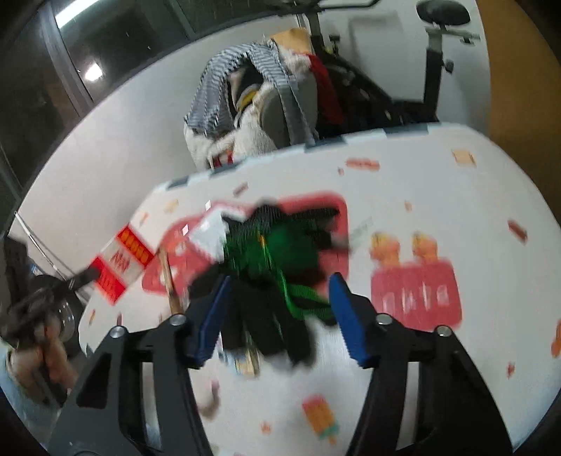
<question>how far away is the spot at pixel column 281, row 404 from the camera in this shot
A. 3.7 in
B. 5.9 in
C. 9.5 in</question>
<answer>B</answer>
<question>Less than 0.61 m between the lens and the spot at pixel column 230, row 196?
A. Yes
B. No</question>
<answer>A</answer>
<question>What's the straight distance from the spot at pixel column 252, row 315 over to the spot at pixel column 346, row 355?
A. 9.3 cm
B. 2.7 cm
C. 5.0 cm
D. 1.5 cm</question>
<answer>A</answer>
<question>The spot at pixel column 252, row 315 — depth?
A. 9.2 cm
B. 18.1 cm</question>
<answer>B</answer>
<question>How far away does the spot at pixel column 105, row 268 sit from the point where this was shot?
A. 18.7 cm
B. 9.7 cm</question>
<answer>A</answer>
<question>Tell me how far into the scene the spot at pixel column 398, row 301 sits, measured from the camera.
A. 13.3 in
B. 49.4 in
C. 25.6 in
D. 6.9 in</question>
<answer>D</answer>
